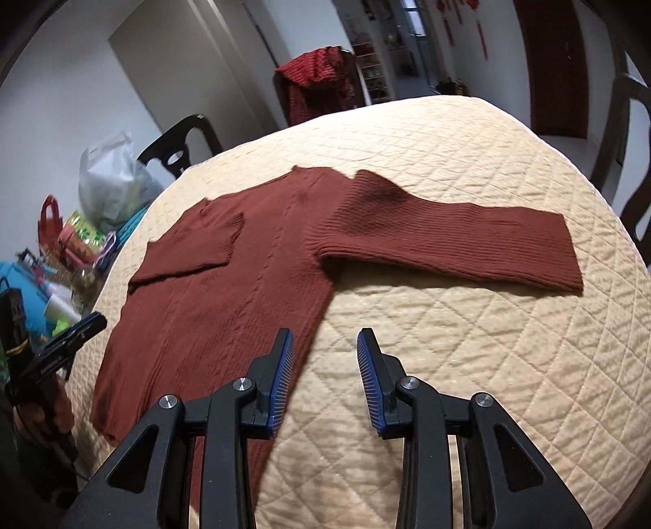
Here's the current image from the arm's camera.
Prompt: Which one is more in the foreground, the point at (215,75) or the point at (206,304)? Answer in a sentence.
Response: I'd say the point at (206,304).

Prompt: How far is the point at (477,316) from me, looking through this camera? Tell me briefly.
Response: Around 5.4 in.

Prompt: is the point at (252,401) more distant from the lens than the point at (372,446)
Answer yes or no.
Response: no

Prompt: Is the point at (112,307) or the point at (347,320) the nearer one? Answer in a sentence.
Response: The point at (347,320) is the nearer one.

Prompt: Please estimate how far the point at (215,75) lies from the point at (252,401). Answer in a sentence.
Response: I'd say 49.9 in.

Prompt: I'm wondering how far the point at (477,316) is from the point at (206,304). Tell me briefly.
Response: About 9.1 in apart.

Prompt: Estimate the true distance between the point at (347,320) and the point at (112,307). Tell me briefly.
Response: Somewhere around 17.5 in.

